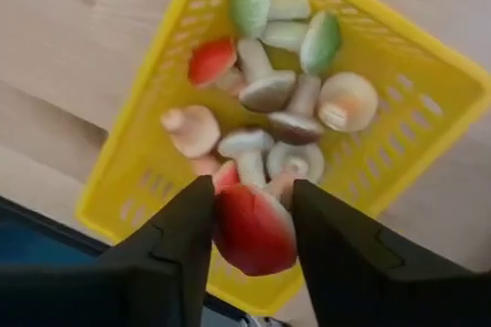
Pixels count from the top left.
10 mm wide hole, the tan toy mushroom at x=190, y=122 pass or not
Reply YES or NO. NO
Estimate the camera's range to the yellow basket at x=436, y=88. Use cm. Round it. The camera is 14 cm from the yellow basket at x=436, y=88.
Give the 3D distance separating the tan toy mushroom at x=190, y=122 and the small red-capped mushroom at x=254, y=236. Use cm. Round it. The distance is about 10 cm.
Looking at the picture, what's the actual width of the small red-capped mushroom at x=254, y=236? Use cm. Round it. I'd put it at 2 cm.
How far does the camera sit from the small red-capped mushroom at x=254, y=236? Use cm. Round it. About 9 cm.
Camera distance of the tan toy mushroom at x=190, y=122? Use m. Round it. I'd estimate 0.18 m.
